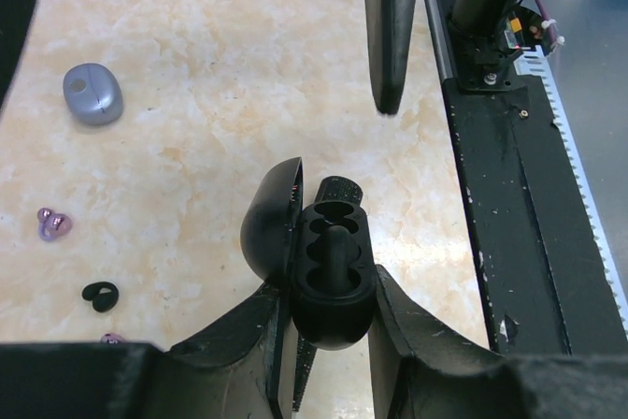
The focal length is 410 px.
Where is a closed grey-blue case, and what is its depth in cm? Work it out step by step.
Pixel: (92, 92)
Edge pixels: (85, 64), (100, 126)
Size in the image = sqrt((100 - 85)^2 + (126 - 64)^2) = 64 px
Real size: about 6.1 cm
Distance from the camera = focal length * real size / size in the image = 410 * 6.1 / 64 = 39.1 cm
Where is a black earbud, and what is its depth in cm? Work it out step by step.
Pixel: (99, 296)
Edge pixels: (92, 283), (113, 307)
Size in the image = sqrt((113 - 92)^2 + (307 - 283)^2) = 32 px
Real size: about 2.6 cm
Distance from the camera = focal length * real size / size in the image = 410 * 2.6 / 32 = 33.3 cm
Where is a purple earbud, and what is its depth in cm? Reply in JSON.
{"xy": [53, 223], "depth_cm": 32.9}
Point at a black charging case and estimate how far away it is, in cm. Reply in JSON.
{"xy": [333, 265], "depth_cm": 10.7}
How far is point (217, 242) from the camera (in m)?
0.35
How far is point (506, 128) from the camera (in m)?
0.42
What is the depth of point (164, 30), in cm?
44.2
